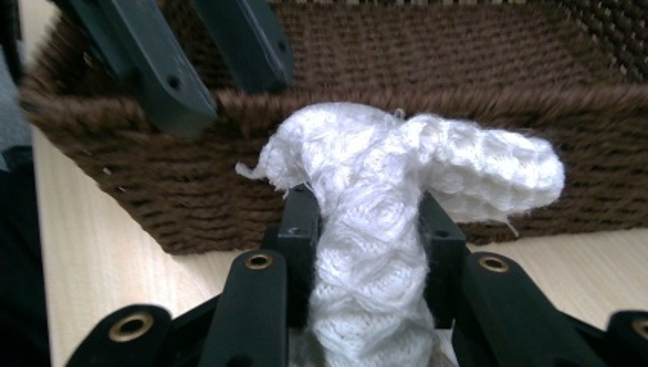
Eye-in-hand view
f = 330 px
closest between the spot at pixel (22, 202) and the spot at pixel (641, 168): spot at pixel (641, 168)
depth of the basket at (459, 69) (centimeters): 29.0
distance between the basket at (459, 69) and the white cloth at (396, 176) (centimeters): 25.7
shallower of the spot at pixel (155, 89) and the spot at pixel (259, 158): spot at pixel (155, 89)
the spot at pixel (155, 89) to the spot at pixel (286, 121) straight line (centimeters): 3.4
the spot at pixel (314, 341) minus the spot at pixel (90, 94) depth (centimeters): -5.3
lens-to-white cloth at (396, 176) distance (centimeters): 7.6
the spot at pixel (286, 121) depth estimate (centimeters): 9.5
